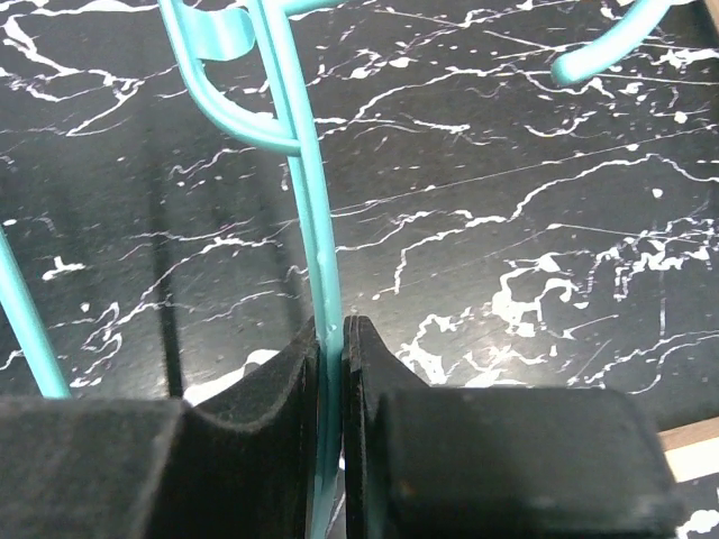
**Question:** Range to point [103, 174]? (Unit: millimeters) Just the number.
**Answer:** 196

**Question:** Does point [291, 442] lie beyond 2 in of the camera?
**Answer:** Yep

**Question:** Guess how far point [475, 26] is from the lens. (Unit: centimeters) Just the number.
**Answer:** 23.4

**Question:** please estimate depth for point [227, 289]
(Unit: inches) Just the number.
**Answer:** 7.5

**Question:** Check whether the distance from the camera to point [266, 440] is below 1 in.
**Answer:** Nope

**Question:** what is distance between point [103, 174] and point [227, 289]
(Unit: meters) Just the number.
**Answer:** 0.077

